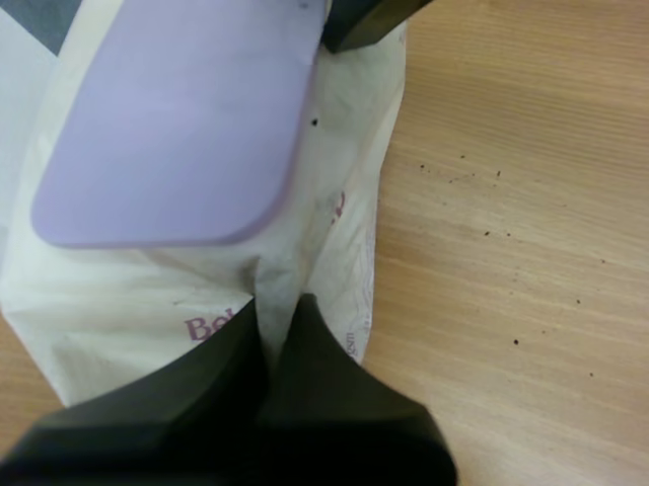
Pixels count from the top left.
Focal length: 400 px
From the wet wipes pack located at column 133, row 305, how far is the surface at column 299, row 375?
Approx. 6.6 centimeters.

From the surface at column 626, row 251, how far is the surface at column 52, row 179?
Approx. 20.1 centimeters.

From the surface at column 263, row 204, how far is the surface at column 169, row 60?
Approx. 5.3 centimeters.

